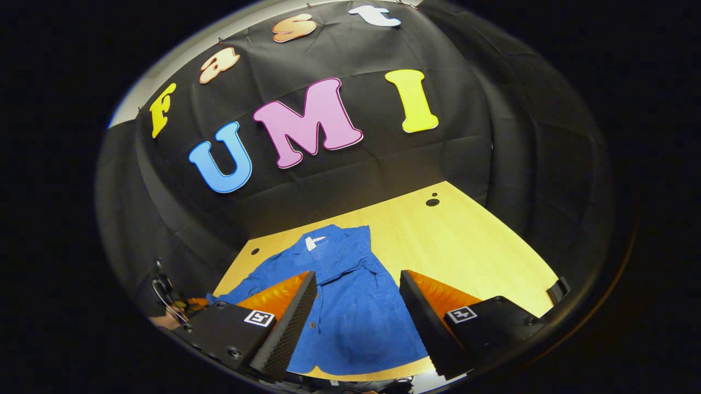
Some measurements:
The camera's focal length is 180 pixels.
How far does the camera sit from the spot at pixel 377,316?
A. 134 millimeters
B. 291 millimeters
B
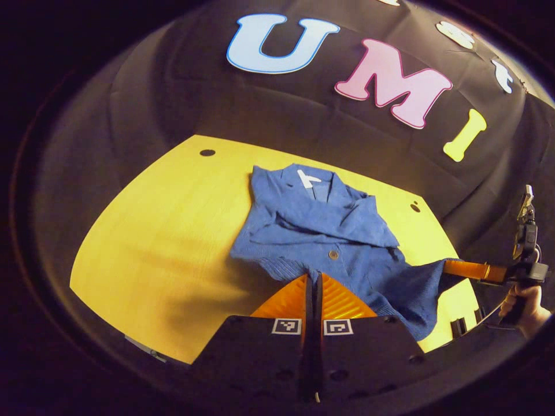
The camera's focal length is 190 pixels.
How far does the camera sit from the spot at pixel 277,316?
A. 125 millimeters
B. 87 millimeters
B
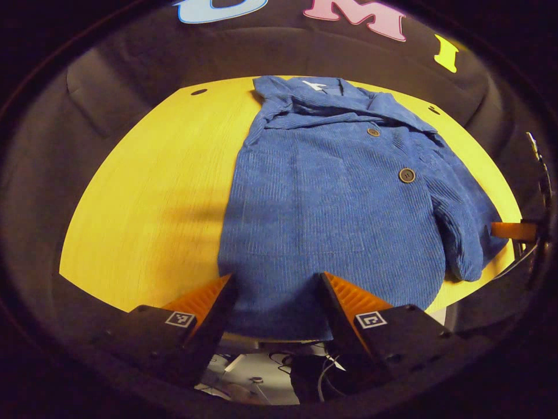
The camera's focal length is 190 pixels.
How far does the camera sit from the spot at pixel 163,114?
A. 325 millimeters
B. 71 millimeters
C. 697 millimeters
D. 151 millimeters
A
